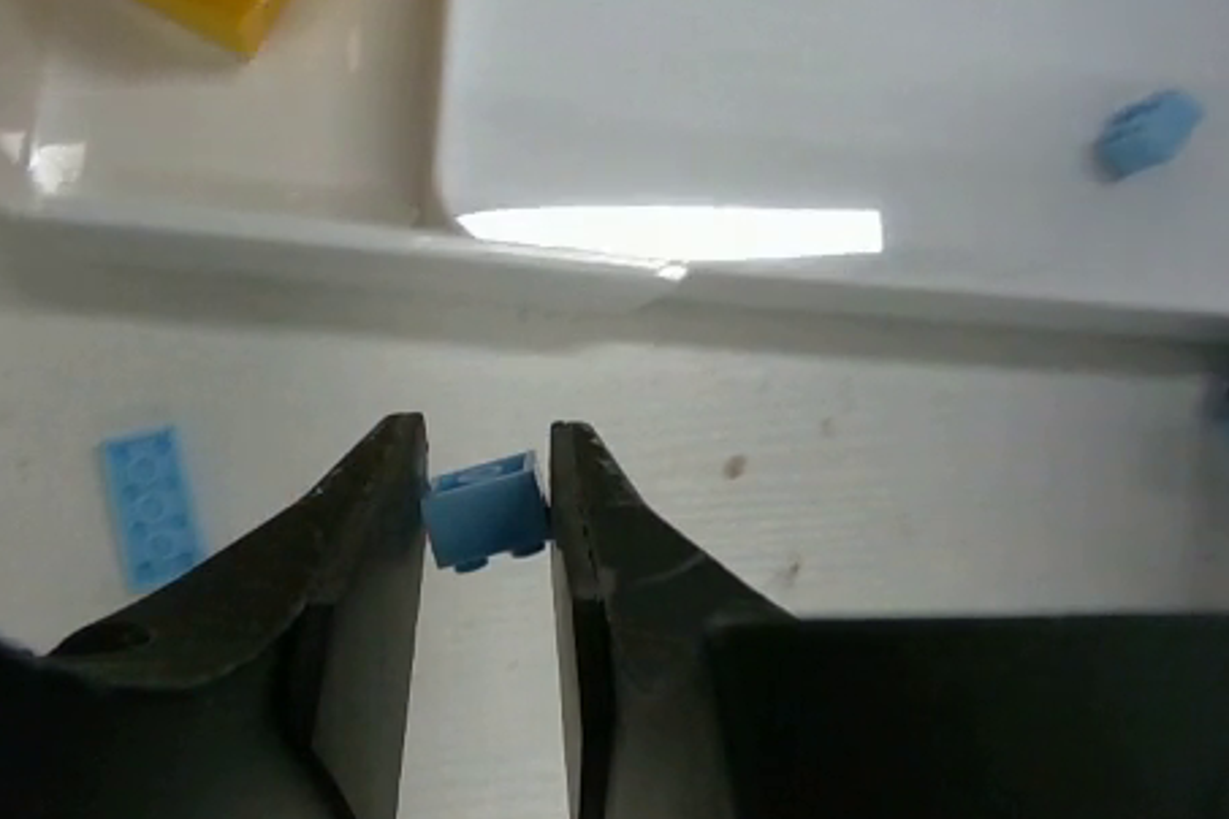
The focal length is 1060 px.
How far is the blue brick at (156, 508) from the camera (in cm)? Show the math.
True size ≈ 1.6 cm
Endpoints: (114, 519), (190, 500)
Apparent size = √((190 - 114)² + (519 - 500)²) = 78 px
Depth = focal length · true size / apparent size = 1060 · 1.6 / 78 = 21.7 cm
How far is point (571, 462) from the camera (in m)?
0.124
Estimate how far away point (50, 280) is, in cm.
22.0
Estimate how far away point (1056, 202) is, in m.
0.259
